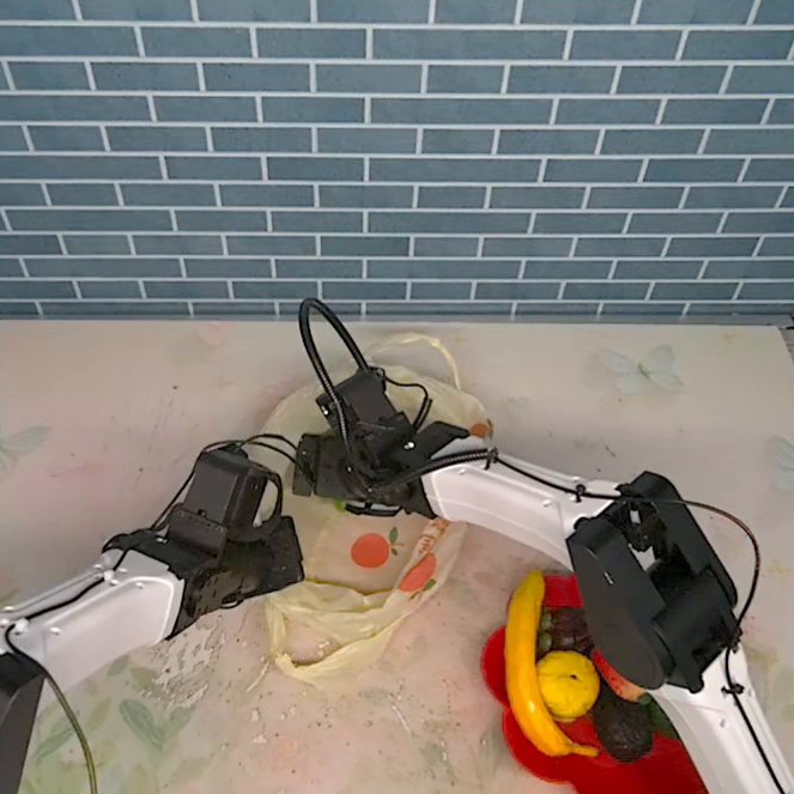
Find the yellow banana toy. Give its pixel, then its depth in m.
(522, 622), 0.872 m
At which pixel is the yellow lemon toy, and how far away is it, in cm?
(569, 683), 84.4 cm
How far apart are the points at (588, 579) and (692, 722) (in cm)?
13.5
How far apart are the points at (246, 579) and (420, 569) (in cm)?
19.6
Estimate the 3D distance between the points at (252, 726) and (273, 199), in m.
0.624
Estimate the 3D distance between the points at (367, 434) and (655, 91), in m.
0.538
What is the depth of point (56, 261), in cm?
119.5
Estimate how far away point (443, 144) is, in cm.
105.3
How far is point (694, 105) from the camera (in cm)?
101.7
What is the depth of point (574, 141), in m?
1.054
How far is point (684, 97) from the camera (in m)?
1.005
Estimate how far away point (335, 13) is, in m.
0.929
